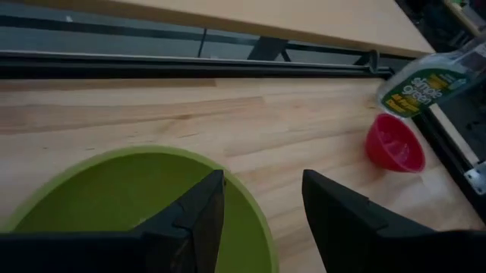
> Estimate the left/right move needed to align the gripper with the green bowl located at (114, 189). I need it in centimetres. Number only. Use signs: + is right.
-12.0
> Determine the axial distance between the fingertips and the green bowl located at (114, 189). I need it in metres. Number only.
0.081
